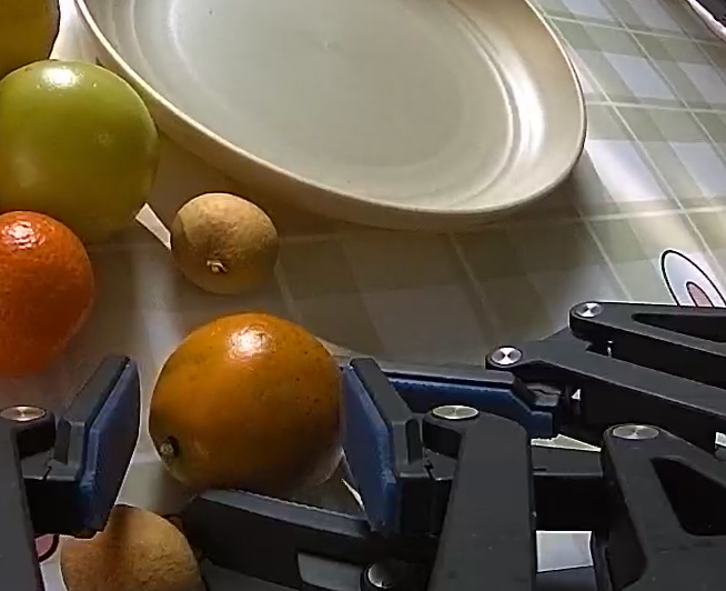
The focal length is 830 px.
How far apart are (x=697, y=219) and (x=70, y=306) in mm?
276

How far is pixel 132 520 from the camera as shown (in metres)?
0.152

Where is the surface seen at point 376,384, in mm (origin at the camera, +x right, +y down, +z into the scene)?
(2, 15, 137)

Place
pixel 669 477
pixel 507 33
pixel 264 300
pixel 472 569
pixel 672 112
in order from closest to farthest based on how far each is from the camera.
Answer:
pixel 472 569
pixel 669 477
pixel 264 300
pixel 507 33
pixel 672 112

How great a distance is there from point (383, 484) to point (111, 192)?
0.113m

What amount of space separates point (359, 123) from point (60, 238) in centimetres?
13.8

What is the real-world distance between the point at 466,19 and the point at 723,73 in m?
0.205

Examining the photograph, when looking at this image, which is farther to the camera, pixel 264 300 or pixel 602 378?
pixel 264 300

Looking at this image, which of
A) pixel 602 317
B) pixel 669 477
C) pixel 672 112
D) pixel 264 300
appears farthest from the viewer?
pixel 672 112

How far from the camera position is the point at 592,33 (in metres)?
0.408

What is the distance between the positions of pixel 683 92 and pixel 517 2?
0.429ft

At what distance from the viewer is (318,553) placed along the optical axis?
0.144 metres

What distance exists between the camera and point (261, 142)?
255mm

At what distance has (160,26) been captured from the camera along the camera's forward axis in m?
0.264

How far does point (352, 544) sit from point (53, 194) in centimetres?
10.5

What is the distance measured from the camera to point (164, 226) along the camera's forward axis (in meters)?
0.227

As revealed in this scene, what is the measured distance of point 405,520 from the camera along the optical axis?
109mm

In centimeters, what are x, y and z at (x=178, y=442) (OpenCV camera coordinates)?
(-3.6, 3.0, 16.2)

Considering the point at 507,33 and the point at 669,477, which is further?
the point at 507,33

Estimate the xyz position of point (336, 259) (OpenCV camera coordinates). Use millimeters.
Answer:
(-8, -11, 246)

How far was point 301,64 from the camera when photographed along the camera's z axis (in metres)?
0.287

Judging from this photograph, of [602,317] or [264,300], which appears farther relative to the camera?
[264,300]

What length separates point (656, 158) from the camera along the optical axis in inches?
14.21
